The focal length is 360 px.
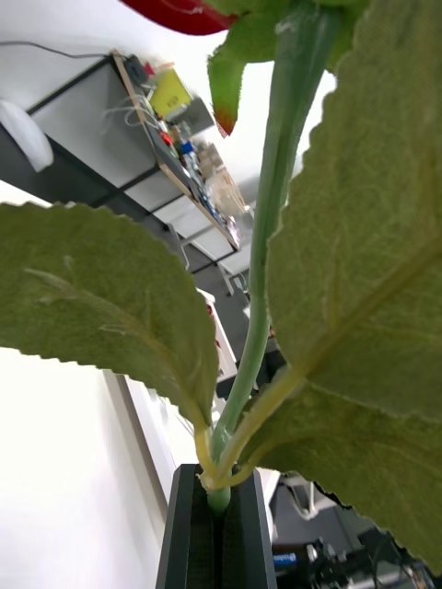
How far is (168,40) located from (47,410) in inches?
86.28

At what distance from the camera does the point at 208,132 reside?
9.138 feet

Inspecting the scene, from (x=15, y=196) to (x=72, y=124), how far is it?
205.6 cm

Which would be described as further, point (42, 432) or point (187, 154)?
point (187, 154)

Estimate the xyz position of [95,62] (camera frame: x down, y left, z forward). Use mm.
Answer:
(-1242, 659, 1903)

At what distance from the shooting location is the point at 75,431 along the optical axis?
0.404 m

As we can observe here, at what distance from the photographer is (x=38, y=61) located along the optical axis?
1.780m

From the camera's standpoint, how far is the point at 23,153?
6.444ft

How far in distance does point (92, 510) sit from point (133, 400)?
0.150 m

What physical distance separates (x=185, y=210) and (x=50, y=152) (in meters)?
1.772

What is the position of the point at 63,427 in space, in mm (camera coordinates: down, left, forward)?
(145, 170, 390)

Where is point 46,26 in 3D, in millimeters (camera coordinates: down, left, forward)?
(-1240, 795, 1645)

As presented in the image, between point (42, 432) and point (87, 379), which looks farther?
point (87, 379)

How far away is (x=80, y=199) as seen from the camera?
2.358 meters

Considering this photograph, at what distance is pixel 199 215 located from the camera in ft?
12.680

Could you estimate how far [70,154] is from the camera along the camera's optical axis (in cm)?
251.3

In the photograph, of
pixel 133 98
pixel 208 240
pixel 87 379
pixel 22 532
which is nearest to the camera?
pixel 22 532

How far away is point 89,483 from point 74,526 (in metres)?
0.047

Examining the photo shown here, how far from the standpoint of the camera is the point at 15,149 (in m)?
1.903

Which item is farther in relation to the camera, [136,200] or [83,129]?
[136,200]

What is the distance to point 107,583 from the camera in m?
0.351

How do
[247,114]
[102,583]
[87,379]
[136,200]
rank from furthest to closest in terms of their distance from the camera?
[136,200], [247,114], [87,379], [102,583]

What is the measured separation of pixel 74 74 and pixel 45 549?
2.233m
